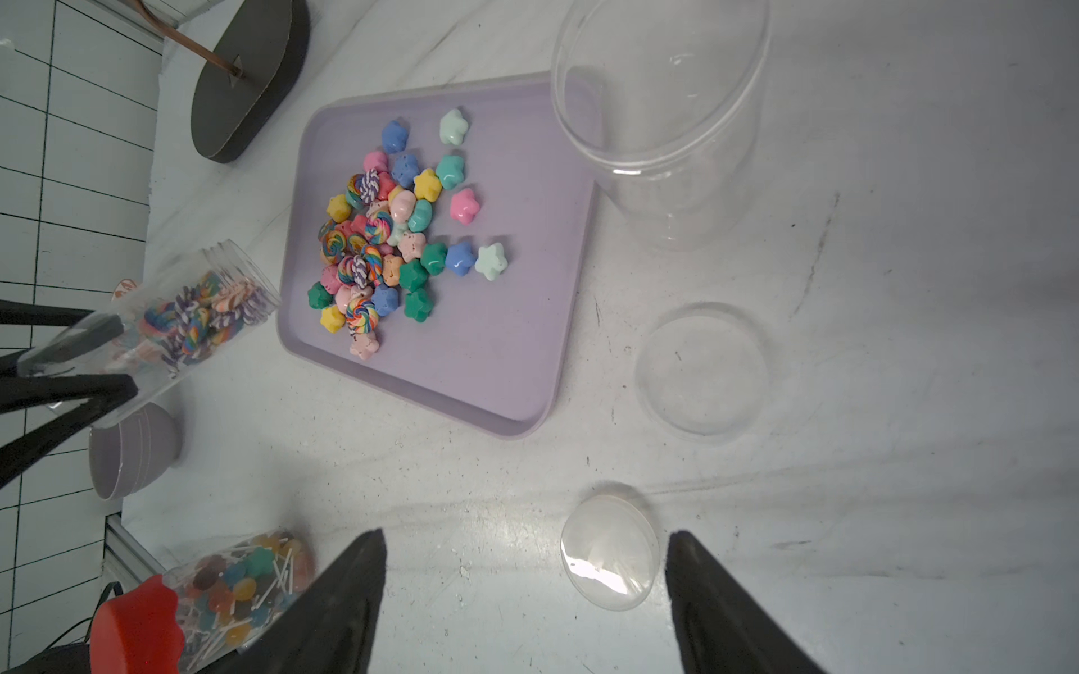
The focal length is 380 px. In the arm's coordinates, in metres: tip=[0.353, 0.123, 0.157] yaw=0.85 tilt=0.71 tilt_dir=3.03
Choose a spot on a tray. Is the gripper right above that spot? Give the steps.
Tray: pixel (496, 350)
Spot straight below the gripper: (635, 453)
Offset right in the image ≈ -0.095 m
Offset up in the image ≈ 0.059 m
Image right, in the arm's axes = (cos(yaw), sin(yaw)) = (cos(0.85), sin(0.85)) = (0.660, 0.751)
Image up, in the arm's axes = (-sin(yaw), cos(yaw)) = (-0.751, 0.660)
Move = offset right × image right + offset up × image up = -0.095 × (0.660, 0.751) + 0.059 × (-0.751, 0.660) = (-0.107, -0.032) m
New position = tip + move = (0.353, 0.123) + (-0.107, -0.032) = (0.246, 0.091) m
Length of the move = √((-0.107)² + (-0.032)²) = 0.112 m
Lined up (within 0.02 m)? 0.112 ≥ 0.02, so no
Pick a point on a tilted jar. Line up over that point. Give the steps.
Tilted jar: pixel (175, 327)
Spot straight below the gripper: (635, 453)
Offset right in the image ≈ -0.246 m
Offset up in the image ≈ 0.068 m
Image right, in the arm's axes = (cos(yaw), sin(yaw)) = (cos(0.85), sin(0.85)) = (0.660, 0.751)
Image up, in the arm's axes = (-sin(yaw), cos(yaw)) = (-0.751, 0.660)
Move = offset right × image right + offset up × image up = -0.246 × (0.660, 0.751) + 0.068 × (-0.751, 0.660) = (-0.213, -0.140) m
New position = tip + move = (0.353, 0.123) + (-0.213, -0.140) = (0.140, -0.017) m
Length of the move = √((-0.213)² + (-0.140)²) = 0.255 m
Lined up before the move (within 0.02 m)? 0.255 ≥ 0.02, so no
